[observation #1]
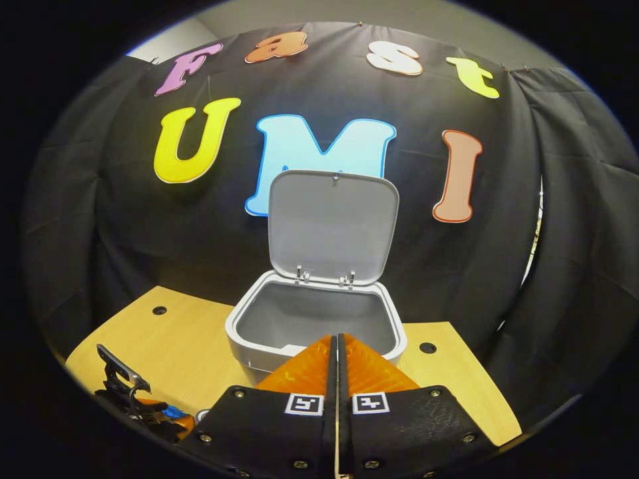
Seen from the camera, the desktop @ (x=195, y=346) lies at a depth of 415 mm.
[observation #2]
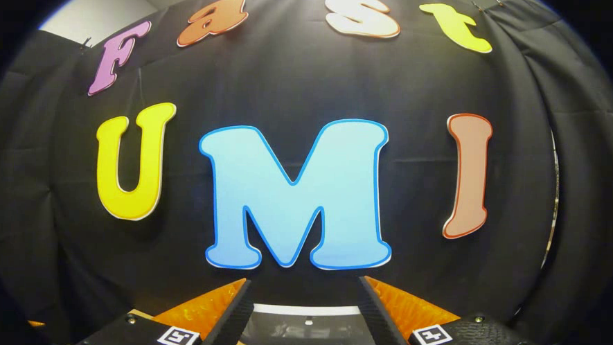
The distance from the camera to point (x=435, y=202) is 367 mm.
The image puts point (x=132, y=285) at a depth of 403 mm.
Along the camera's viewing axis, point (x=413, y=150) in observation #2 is 369 mm out.
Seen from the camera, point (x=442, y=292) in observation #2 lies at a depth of 383 mm.
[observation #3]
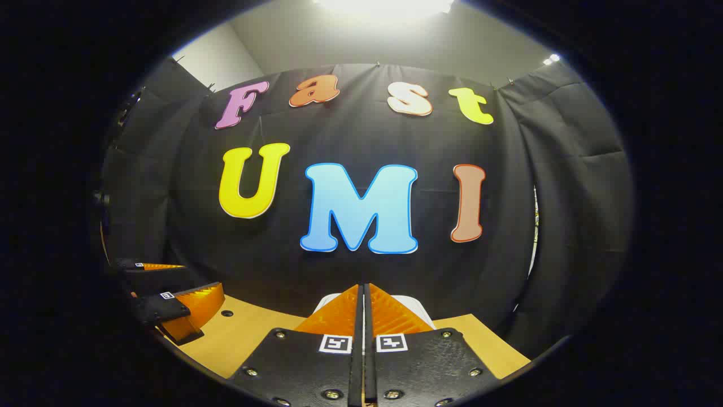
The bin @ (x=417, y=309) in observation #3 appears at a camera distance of 288 mm.
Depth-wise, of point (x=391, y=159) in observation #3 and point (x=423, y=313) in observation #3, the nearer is point (x=423, y=313) in observation #3.
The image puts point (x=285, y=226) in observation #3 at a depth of 524 mm.
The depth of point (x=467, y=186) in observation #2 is 363 mm.
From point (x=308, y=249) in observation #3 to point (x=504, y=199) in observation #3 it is 715 mm.
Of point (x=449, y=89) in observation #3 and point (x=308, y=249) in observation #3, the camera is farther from point (x=449, y=89) in observation #3.
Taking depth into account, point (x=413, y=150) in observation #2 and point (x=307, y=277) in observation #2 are 329 mm apart.
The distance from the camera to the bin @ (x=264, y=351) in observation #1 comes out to 174 mm.
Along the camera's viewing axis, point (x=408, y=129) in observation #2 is 372 mm out.
